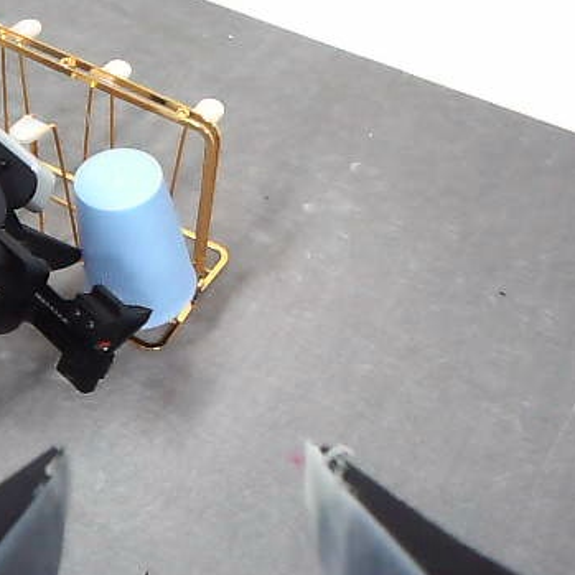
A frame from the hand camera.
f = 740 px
Prompt: Tell me whether the cup is left or right of the end effector.
Response: Left

Prompt: Compute the distance along the gripper's forward axis from the finger tips to the rack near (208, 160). Roughly is fine.
Response: 38 centimeters

